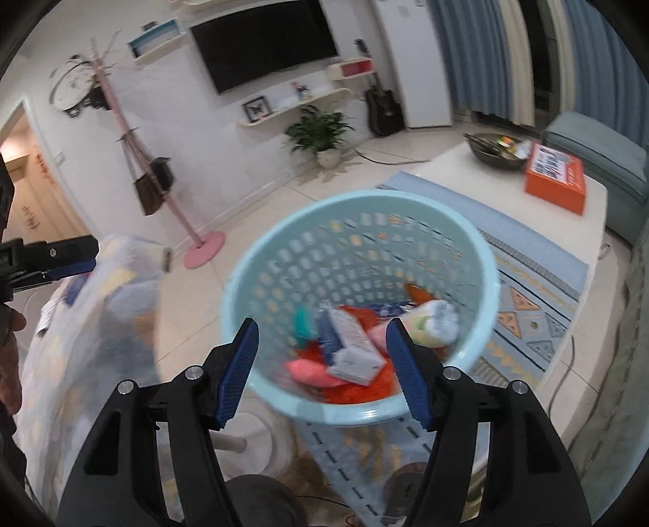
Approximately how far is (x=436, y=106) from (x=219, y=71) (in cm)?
187.8

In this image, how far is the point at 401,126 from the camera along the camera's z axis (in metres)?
2.14

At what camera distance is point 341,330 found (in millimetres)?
258

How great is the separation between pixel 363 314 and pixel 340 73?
80.03 inches

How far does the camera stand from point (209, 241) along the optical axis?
5.486 ft

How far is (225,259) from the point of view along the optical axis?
1.48m

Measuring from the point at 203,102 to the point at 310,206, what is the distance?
1.67 m

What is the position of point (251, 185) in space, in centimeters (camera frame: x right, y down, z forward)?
(-57.9, -60.7, 183.8)

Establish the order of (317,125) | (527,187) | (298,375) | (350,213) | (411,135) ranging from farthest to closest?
(411,135) > (317,125) > (527,187) > (350,213) > (298,375)

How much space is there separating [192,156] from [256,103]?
609 mm

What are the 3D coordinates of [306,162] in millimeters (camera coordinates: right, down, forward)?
(-159, -845, 1990)

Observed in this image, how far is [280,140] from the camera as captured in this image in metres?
1.78

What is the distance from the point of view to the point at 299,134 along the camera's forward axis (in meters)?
1.70

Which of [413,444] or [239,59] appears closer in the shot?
[413,444]

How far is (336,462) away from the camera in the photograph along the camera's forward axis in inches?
11.26

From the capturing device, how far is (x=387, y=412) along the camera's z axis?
0.397 feet

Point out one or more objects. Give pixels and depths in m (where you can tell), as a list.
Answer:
- white milk carton (353,349): 0.231 m
- teal packet (302,324)
- light blue basket (260,260): 0.301 m
- white worktop (458,170): 0.710 m
- patterned rug (527,312): 0.342 m

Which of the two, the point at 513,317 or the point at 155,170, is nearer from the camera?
the point at 513,317
